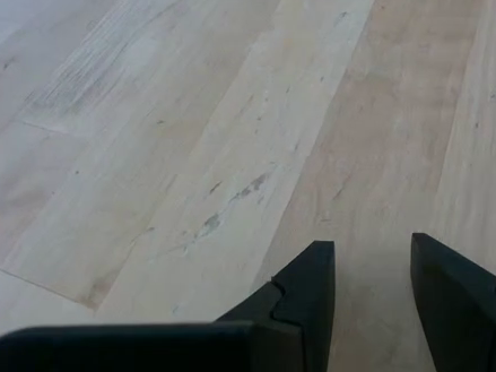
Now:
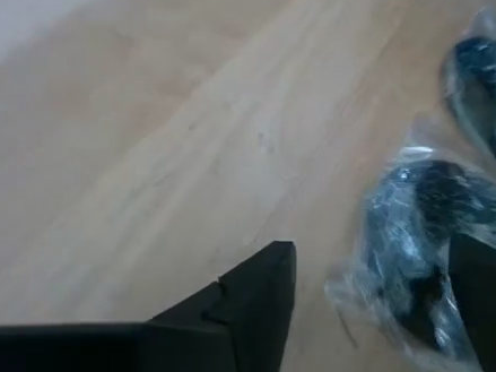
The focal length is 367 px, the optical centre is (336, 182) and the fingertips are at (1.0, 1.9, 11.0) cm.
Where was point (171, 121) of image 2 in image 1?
[457, 126]
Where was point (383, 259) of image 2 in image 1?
out of view
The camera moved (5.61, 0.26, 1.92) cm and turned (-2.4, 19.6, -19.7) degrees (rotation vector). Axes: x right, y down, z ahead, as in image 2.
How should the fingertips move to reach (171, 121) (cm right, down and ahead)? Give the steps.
Match in image 1: (457, 126)
Lens distortion: small
With the camera's turn undone = (457, 126) rotated by (2.4, -19.6, 19.7) degrees = (343, 135)
Disparity in x = 343 - 171 = 172 px
Pixels from centre = 343 - 336 = 7 px
Depth = (focal length · move right - pixels from centre · move ahead) / disparity = (367 · 5.61 - 7 · 1.92) / 172 = (2058.87 - 13.44) / 172 = 2045.43 / 172 = 11.9 cm
Right of the camera = (x - centre x) · depth / focal length = (171 - 336) · 11.9 / 367 = -5.4 cm
Down from the camera = (y - centre y) · depth / focal length = (121 - 182) · 11.9 / 367 = -2.0 cm
From the fingertips = (right, down, depth) - fingertips = (-5.4, -2.0, 11.9) - (1.0, 1.9, 11.0) = (-6.4, -3.9, 0.9) cm
Between the fingers? no
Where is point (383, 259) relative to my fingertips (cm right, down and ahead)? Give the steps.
Match in image 1: out of view, so can't triangulate
Depth by eye ≈ 11.5 cm
Right of the camera = (x - centre x) · depth / focal length = (383 - 336) · 11.5 / 367 = 1.5 cm
Down from the camera = (y - centre y) · depth / focal length = (259 - 182) · 11.5 / 367 = 2.4 cm
From the fingertips = (right, down, depth) - fingertips = (1.5, 2.4, 11.5) - (1.0, 1.9, 11.0) = (0.5, 0.5, 0.5) cm
Between the fingers? yes
